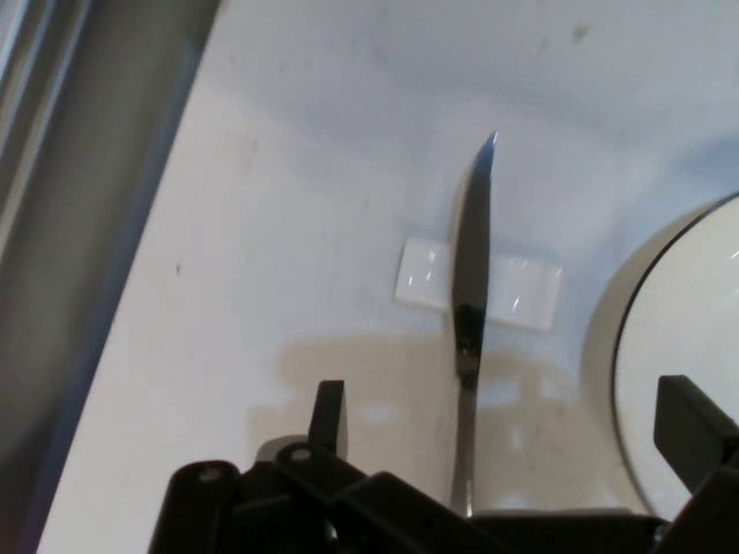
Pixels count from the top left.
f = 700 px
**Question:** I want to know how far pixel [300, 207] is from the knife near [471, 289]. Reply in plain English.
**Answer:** In the real scene, pixel [300, 207] and the knife near [471, 289] are separated by 10.0 cm, point to point.

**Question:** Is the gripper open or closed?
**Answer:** Open

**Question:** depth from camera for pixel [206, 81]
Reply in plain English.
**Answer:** Relative to the camera, pixel [206, 81] sits at a depth of 37.9 cm.

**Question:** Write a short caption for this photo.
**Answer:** Robot gripper above a table knife on a white surface

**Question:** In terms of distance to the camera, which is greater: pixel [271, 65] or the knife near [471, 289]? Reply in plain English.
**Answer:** Ranking pixel [271, 65] and the knife near [471, 289] by depth, the farther comes out as pixel [271, 65].

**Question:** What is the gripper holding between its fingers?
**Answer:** Nothing appears to be gripped

